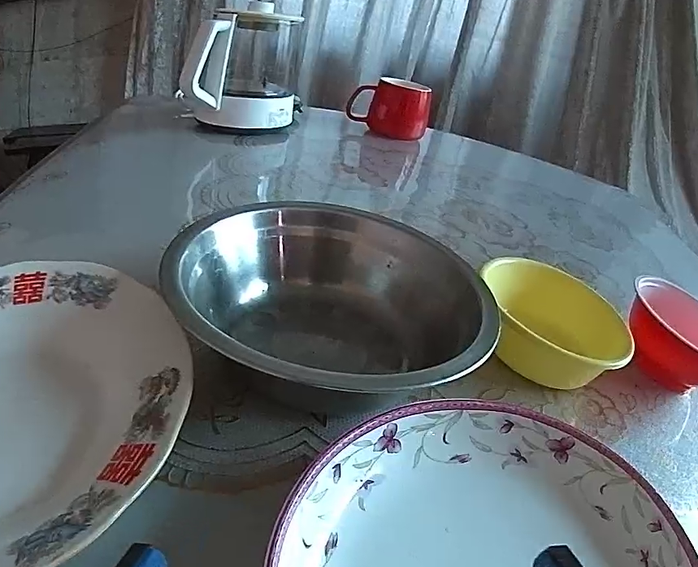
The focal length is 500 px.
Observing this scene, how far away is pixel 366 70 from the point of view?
1.732m

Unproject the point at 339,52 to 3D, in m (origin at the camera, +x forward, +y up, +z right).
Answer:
(1.699, 0.861, -0.034)

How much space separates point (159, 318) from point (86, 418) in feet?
0.192

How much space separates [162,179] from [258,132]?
211 mm

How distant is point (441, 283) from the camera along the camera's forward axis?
29.0 centimetres

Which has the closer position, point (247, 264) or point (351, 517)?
point (351, 517)

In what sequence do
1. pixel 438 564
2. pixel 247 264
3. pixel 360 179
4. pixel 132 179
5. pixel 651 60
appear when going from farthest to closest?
pixel 651 60 > pixel 360 179 > pixel 132 179 > pixel 247 264 > pixel 438 564

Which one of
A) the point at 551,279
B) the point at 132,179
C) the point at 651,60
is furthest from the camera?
the point at 651,60

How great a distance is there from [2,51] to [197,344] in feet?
7.058

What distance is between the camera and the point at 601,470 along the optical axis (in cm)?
21.3

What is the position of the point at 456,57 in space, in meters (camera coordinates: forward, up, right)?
(1.704, 0.865, 0.385)

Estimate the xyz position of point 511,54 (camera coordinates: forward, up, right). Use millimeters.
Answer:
(1677, 894, 589)

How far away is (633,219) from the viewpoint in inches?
28.77

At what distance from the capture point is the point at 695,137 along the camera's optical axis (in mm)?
1607

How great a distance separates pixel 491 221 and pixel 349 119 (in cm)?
36.1

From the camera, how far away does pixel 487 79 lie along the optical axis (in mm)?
1755

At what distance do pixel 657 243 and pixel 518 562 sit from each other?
2.175ft

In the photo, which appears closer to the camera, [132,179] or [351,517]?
[351,517]

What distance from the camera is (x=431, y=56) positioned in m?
1.728

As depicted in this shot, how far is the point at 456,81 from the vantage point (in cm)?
173.9

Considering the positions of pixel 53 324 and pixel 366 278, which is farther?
pixel 366 278

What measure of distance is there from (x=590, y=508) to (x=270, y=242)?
234mm

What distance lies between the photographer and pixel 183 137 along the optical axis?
58.2 centimetres
